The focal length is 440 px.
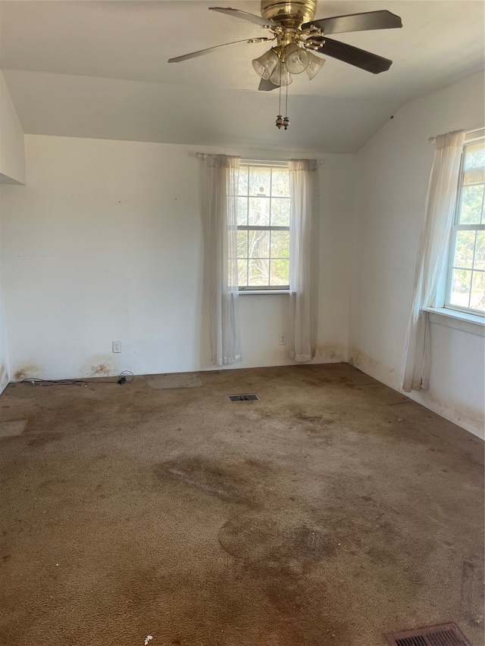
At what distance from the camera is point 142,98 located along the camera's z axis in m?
3.80

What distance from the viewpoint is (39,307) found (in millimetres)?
4414

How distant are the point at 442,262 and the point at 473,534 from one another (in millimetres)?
2114

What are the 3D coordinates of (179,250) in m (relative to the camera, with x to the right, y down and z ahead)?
(-0.66, -0.76, 4.66)

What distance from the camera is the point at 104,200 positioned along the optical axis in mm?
4430

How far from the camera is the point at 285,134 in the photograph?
14.7 ft

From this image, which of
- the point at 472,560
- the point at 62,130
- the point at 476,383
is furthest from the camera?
the point at 62,130

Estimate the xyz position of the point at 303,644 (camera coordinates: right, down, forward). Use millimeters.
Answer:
(225, 1187, 1635)

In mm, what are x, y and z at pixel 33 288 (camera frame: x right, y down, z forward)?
(-2059, -344, 4375)

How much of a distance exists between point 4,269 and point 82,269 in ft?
2.29

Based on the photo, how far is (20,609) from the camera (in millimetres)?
1764

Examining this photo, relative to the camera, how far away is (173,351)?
4805 mm

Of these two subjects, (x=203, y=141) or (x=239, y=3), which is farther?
(x=203, y=141)

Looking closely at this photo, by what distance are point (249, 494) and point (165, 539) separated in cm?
57

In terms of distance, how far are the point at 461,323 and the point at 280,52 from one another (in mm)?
2372

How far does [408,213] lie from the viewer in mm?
4086

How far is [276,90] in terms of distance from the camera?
3.83 m

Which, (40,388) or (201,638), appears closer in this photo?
(201,638)

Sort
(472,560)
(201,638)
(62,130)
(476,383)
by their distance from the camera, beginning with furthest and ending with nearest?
(62,130) → (476,383) → (472,560) → (201,638)

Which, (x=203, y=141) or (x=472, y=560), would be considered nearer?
(x=472, y=560)

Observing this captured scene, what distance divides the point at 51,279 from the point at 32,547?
2888 mm

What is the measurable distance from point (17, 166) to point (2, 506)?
286 cm

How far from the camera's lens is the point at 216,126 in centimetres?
426
